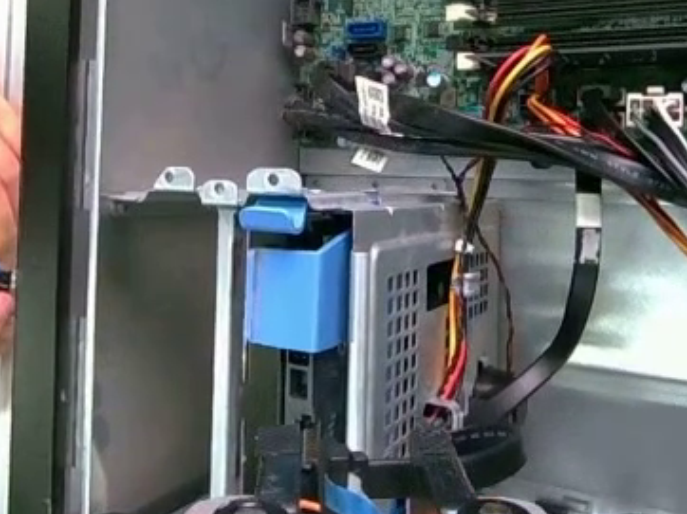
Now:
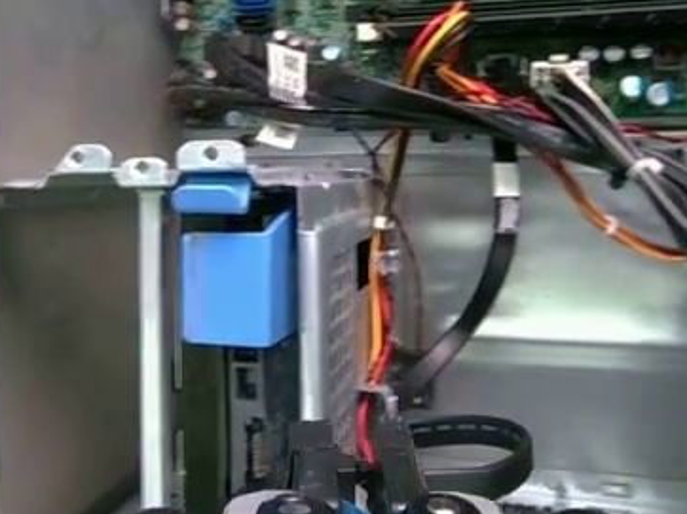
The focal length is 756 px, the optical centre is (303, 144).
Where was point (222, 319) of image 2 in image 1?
[278, 325]
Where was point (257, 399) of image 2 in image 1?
[307, 399]
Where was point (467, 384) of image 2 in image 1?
[562, 411]
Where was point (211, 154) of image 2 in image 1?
[273, 180]
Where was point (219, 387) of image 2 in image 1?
[277, 385]
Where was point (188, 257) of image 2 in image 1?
[252, 269]
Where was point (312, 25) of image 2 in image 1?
[419, 53]
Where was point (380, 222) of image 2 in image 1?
[459, 246]
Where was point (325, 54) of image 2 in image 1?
[429, 80]
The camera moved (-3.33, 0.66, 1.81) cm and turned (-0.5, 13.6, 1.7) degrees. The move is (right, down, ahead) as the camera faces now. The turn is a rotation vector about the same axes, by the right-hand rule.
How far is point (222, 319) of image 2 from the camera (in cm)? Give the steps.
Same point in image 1: (278, 325)
Lens distortion: small
Without the rotation = (278, 325) rotated by (0.5, -13.6, -1.7) degrees = (99, 328)
Parallax in x = 99 - 222 = -123 px
Pixels from centre = 99 - 303 = -204 px
Depth = (focal length * move right - pixels from centre * move ahead) / parallax = (756 * (-3.33) - (-204) * 1.81) / (-123) = (-2517.48 - (-369.24)) / (-123) = -2148.24 / (-123) = 17.5 cm
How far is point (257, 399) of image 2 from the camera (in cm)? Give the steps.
Same point in image 1: (307, 399)
Lens distortion: small
Without the rotation = (307, 399) rotated by (0.5, -13.6, -1.7) degrees = (132, 401)
Parallax in x = 132 - 257 = -125 px
Pixels from centre = 132 - 303 = -171 px
Depth = (focal length * move right - pixels from centre * move ahead) / parallax = (756 * (-3.33) - (-171) * 1.81) / (-125) = (-2517.48 - (-309.51)) / (-125) = -2207.97 / (-125) = 17.7 cm
